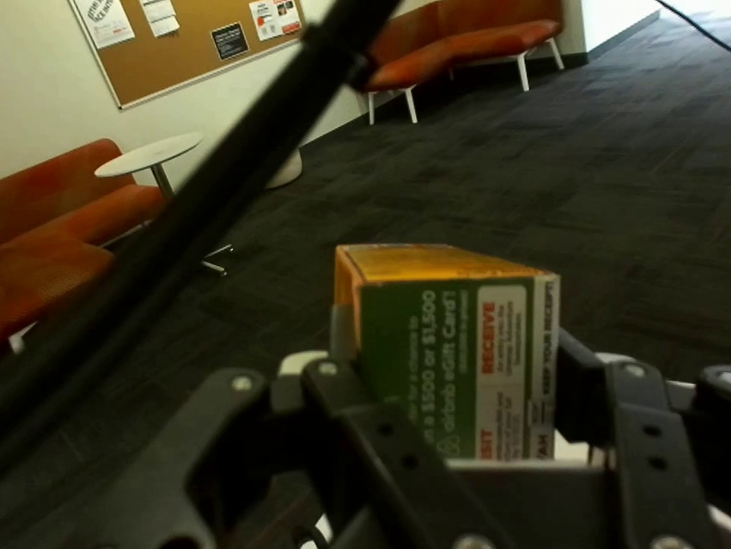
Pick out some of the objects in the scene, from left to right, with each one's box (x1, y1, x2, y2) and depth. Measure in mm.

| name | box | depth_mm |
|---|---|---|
| cork bulletin board | [70, 0, 302, 110] | 4302 |
| round white table | [94, 132, 203, 197] | 3157 |
| orange sofa | [363, 0, 563, 124] | 5450 |

